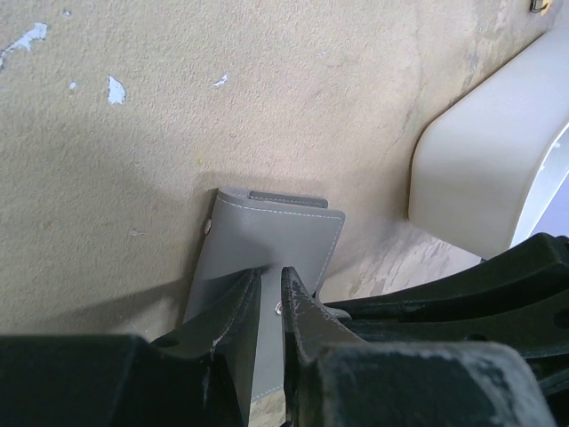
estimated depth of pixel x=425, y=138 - 24.7 cm
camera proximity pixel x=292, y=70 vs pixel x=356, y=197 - Pixel x=292, y=70
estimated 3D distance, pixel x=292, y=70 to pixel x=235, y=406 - 12.4 cm
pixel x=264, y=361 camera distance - 18.0 cm
